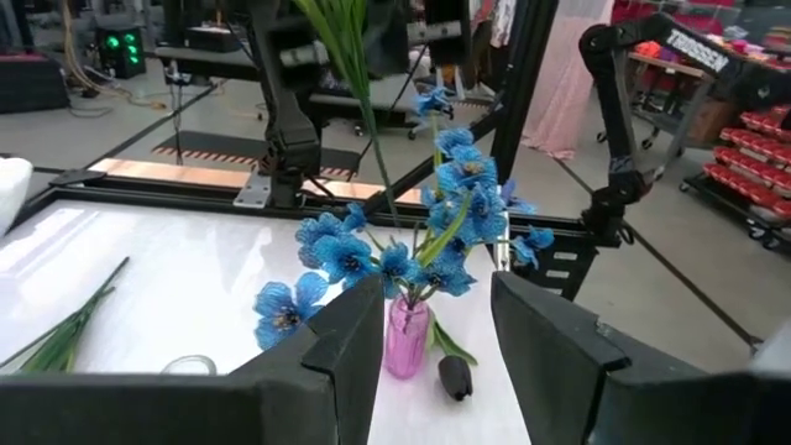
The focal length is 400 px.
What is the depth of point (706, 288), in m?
2.370
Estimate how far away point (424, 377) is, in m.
0.448
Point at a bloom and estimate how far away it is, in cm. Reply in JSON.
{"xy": [284, 314], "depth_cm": 16.5}
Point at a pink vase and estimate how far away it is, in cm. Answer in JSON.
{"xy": [408, 326], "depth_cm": 41.7}
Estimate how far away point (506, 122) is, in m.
0.648
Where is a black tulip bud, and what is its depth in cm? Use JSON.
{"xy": [454, 368], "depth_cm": 42.7}
